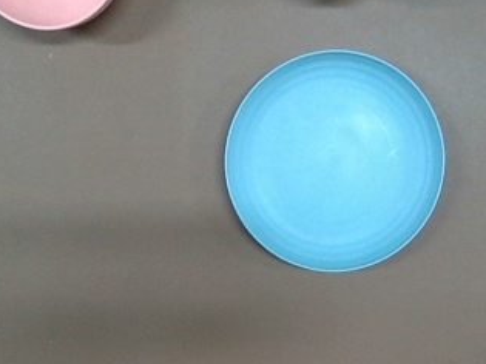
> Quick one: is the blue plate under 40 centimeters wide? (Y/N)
Y
